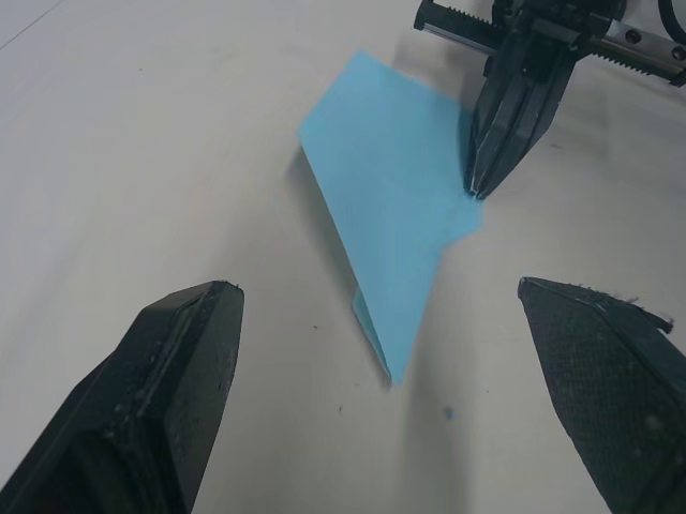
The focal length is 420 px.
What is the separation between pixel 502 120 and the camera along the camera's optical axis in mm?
176

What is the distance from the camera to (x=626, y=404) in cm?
6.5

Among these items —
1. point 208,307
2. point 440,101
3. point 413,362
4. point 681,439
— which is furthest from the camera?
point 440,101

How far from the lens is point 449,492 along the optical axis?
0.133 metres

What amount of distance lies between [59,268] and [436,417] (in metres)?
0.152

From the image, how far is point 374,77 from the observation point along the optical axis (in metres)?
0.208

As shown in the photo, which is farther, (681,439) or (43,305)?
(43,305)

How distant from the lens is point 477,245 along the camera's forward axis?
0.176 meters

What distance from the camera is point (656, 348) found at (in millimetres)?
64

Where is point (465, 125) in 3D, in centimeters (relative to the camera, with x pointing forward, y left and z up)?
(20.9, -6.1, 6.5)

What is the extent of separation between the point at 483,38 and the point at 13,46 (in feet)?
0.802

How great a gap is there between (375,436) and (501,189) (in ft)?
0.402

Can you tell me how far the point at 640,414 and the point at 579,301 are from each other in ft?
0.071

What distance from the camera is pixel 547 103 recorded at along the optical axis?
6.88 inches

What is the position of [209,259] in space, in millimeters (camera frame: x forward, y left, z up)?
(166, 53, -2)

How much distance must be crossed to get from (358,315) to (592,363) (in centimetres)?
9.1

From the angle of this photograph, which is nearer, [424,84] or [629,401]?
[629,401]

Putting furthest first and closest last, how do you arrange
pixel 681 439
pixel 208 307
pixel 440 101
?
pixel 440 101, pixel 208 307, pixel 681 439

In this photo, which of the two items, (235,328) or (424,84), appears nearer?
(235,328)

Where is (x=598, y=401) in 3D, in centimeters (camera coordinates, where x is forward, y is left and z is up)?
(7.1, -4.4, -2.5)

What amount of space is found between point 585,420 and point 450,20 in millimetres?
179

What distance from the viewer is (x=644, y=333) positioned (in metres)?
0.067

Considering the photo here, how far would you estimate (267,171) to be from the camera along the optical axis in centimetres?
18.6
